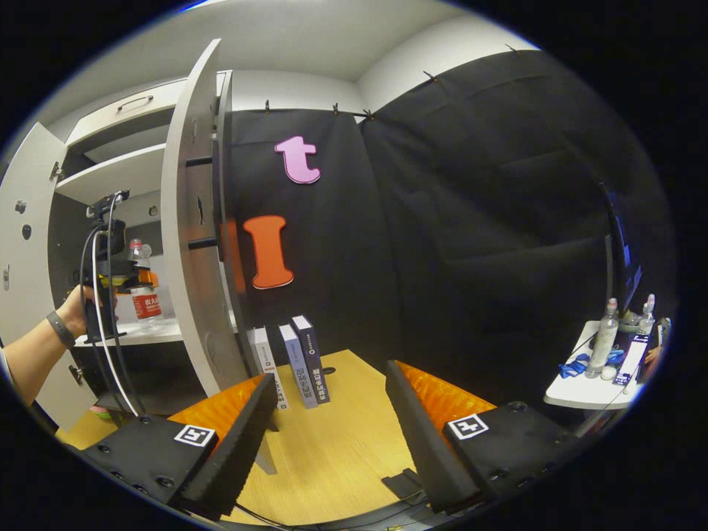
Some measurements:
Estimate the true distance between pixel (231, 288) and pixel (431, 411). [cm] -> 36.5 centimeters
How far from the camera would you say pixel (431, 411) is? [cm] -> 8.5 centimeters
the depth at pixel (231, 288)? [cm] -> 35.6 centimeters
